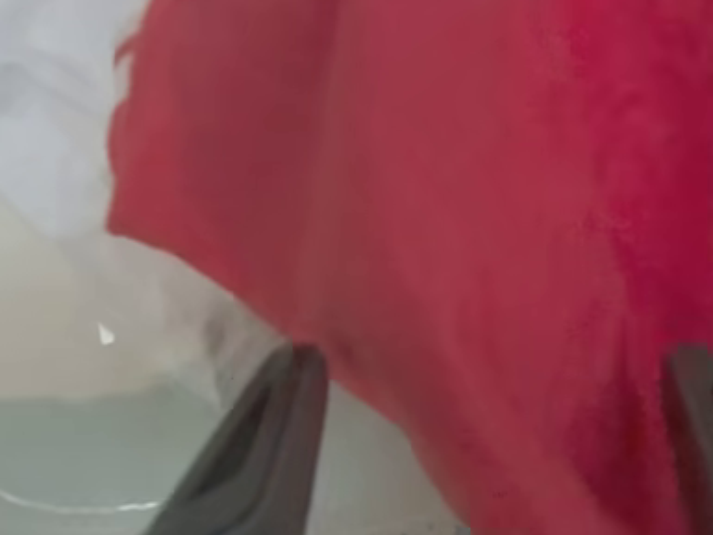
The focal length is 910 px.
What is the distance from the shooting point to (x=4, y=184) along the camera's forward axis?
0.197 metres

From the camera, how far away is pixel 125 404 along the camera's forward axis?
0.631 feet

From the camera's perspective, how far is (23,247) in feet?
0.653

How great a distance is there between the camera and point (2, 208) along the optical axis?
0.200m
